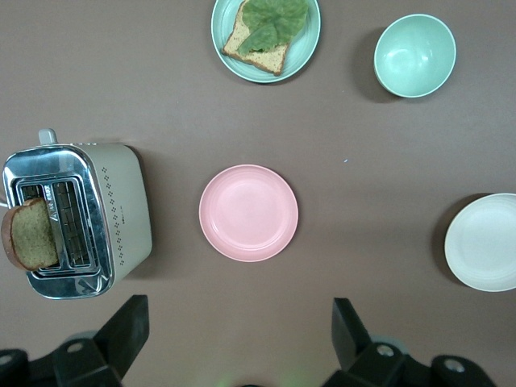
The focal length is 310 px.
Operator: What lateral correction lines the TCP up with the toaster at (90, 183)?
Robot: Left by 25.1 centimeters
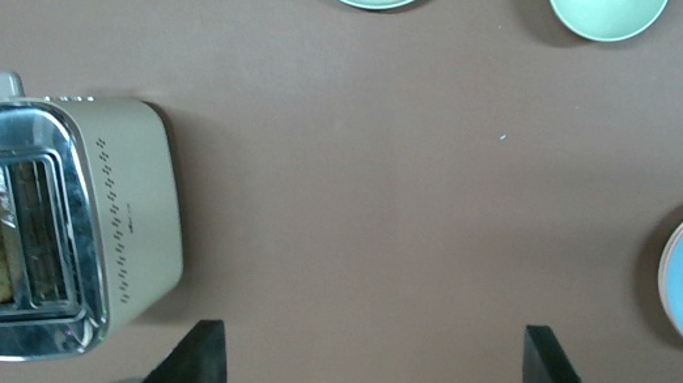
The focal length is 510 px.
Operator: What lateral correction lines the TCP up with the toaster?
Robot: Left by 29.2 centimeters
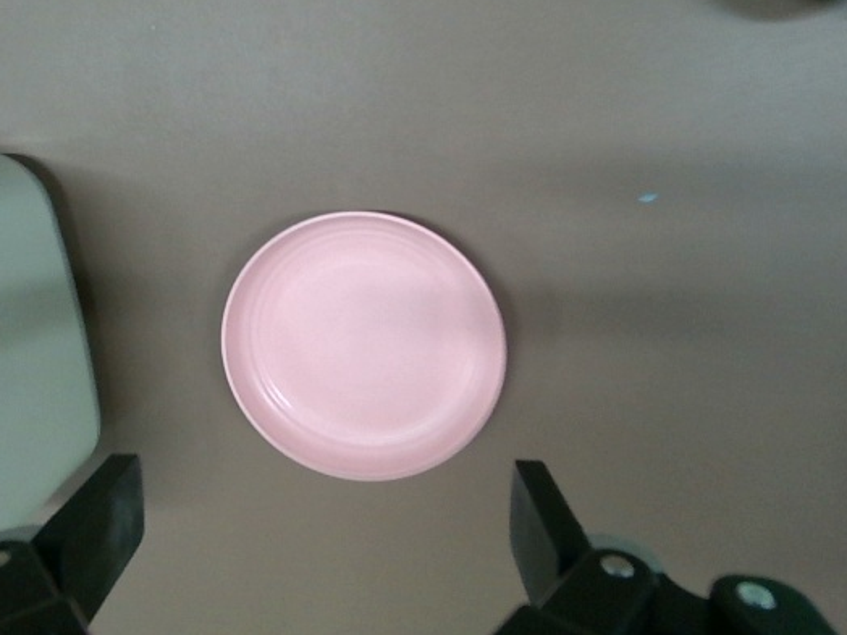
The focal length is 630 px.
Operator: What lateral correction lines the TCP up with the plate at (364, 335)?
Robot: Right by 0.8 centimeters
